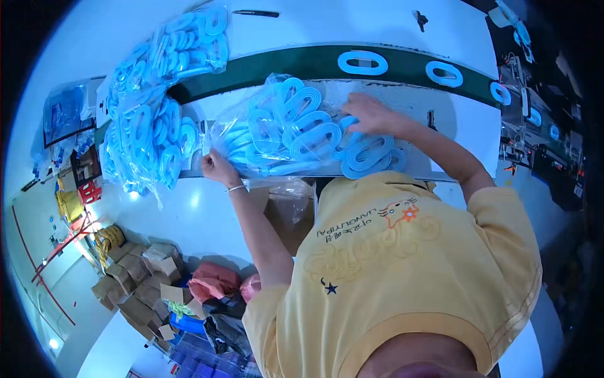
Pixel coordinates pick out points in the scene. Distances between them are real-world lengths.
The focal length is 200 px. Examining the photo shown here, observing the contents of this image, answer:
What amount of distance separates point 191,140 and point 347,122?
1.373 feet

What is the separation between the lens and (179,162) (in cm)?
49.1

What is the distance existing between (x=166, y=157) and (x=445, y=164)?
671 mm

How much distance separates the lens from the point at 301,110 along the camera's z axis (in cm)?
39.6

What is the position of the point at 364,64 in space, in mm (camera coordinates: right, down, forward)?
(148, -321, 363)

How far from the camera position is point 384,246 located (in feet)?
0.630

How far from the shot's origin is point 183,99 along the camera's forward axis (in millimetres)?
494

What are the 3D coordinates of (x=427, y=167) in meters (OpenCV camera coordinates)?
(0.310, -0.080, 0.405)

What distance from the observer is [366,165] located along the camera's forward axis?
41.9 cm

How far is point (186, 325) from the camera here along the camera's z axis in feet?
5.903

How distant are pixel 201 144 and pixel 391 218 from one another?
520 millimetres

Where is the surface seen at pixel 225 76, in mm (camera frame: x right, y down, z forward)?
(-212, -340, 428)

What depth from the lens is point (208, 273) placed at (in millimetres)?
1875

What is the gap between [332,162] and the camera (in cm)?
43.2

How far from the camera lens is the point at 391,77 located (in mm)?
423
